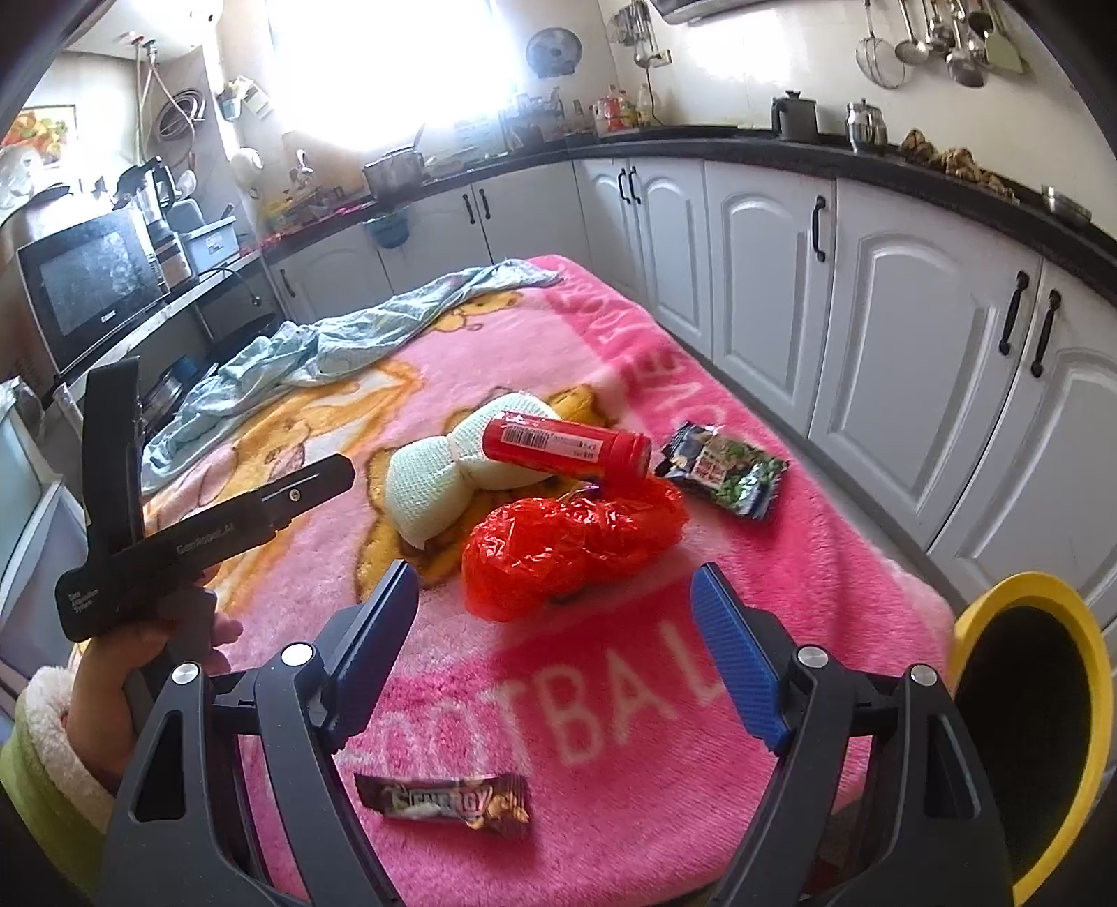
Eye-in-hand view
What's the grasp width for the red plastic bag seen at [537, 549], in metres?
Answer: roughly 0.042 metres
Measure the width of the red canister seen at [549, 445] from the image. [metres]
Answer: roughly 0.029 metres
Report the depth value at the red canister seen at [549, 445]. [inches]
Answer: roughly 8.9 inches
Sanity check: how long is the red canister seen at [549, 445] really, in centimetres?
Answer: roughly 9.4 centimetres
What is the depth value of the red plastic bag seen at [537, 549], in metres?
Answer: roughly 0.181 metres
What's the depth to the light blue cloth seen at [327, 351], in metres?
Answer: roughly 0.499 metres
